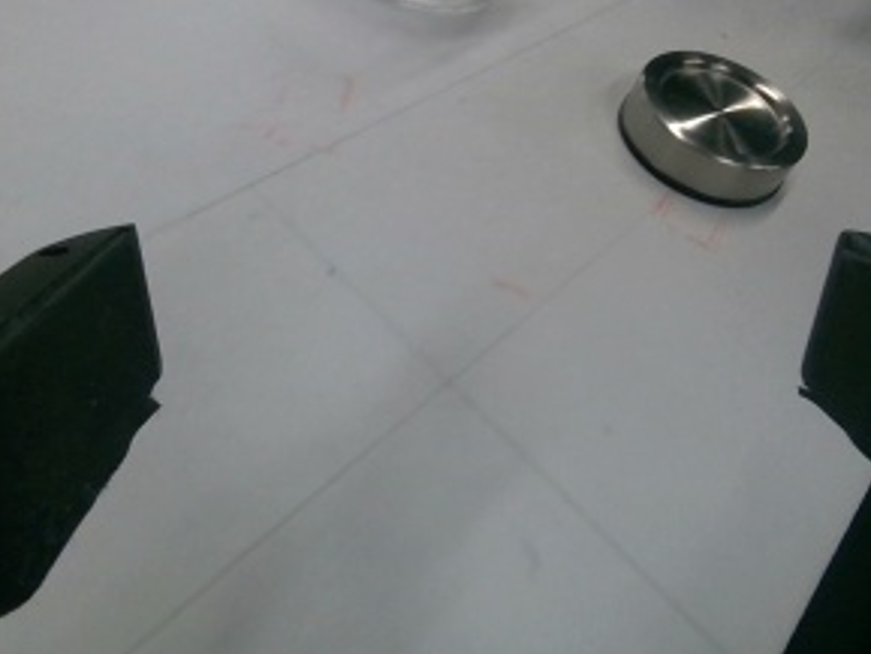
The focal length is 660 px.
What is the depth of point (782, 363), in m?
0.218
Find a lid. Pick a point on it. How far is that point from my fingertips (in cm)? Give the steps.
Where the fingertips would meet: at (469, 282), depth ≈ 10.8 cm
Lid: at (712, 125), depth ≈ 25.6 cm
Forward = object depth − fingertip depth = 25.6 − 10.8 = 14.8 cm
Right of the fingertips ≈ 10.2 cm
Down from the fingertips ≈ -6.9 cm
Straight-line distance = √(forward² + right² + down²) = √(14.8² + 10.2² + (-6.9)²) = 19.3 cm
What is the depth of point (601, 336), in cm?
20.8
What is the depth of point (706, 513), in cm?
18.0
